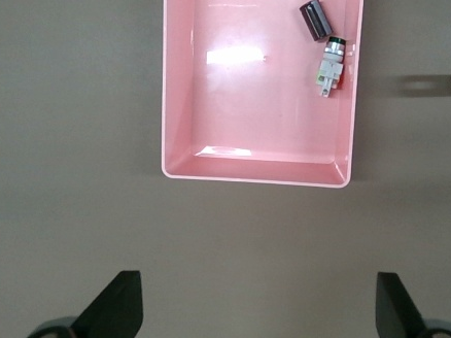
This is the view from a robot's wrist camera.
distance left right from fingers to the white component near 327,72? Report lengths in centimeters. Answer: Roughly 7.1 centimeters right for the white component near 327,72.
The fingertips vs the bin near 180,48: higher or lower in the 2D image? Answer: In the 2D image, the fingertips appear lower than the bin near 180,48.
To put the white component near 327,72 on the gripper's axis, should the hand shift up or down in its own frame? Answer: In the gripper frame, the vertical direction toward the white component near 327,72 is up.
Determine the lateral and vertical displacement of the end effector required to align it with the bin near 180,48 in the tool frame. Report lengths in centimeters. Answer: Aligning the claw with the bin near 180,48 in the end effector's frame takes 13.2 centimeters left and 15.9 centimeters up.
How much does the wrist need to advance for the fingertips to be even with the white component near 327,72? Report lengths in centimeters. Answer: It's 40.9 centimeters.
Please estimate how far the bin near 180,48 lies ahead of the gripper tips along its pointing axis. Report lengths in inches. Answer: 15.5 inches ahead.
